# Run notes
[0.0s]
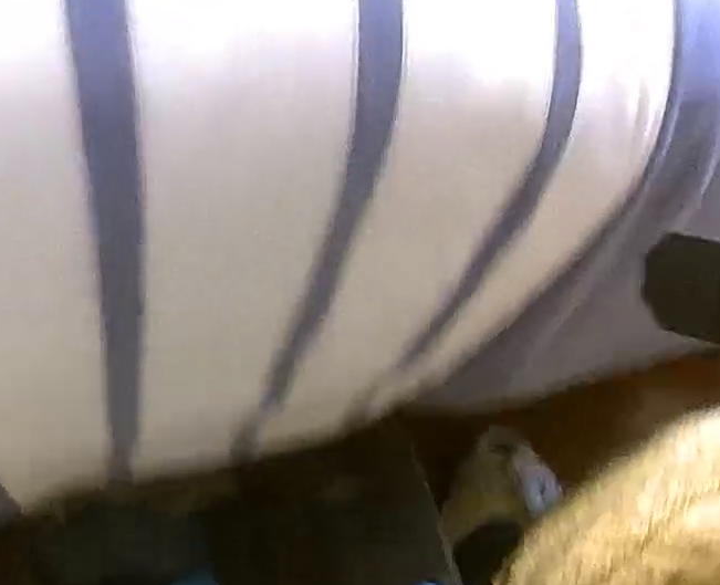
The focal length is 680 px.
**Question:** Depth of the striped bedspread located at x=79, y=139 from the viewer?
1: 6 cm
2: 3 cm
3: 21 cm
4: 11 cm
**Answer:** 4: 11 cm

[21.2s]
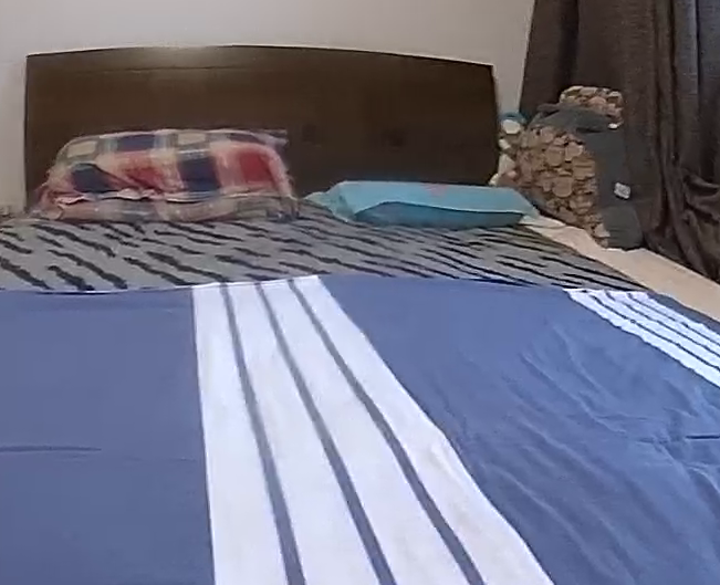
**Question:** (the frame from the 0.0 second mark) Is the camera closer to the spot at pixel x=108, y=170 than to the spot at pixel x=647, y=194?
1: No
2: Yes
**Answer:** 2: Yes

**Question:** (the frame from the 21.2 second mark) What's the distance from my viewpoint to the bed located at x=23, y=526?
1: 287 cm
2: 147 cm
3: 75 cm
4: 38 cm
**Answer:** 4: 38 cm

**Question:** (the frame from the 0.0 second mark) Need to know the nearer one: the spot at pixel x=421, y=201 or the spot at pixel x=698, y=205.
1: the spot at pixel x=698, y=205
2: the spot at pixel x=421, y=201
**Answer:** 2: the spot at pixel x=421, y=201

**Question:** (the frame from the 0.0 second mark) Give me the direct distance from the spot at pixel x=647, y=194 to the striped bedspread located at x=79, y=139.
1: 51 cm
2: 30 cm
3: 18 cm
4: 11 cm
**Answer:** 3: 18 cm

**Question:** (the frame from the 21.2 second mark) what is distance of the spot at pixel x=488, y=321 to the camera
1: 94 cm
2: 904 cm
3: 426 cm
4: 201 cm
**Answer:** 1: 94 cm

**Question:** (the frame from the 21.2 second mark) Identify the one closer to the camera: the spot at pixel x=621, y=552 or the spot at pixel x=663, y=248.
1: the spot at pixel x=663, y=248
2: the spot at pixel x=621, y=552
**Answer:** 2: the spot at pixel x=621, y=552

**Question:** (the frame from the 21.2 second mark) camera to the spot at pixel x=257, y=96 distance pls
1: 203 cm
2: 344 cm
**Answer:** 1: 203 cm

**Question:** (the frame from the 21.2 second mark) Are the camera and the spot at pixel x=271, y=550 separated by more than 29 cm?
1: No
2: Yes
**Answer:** 2: Yes

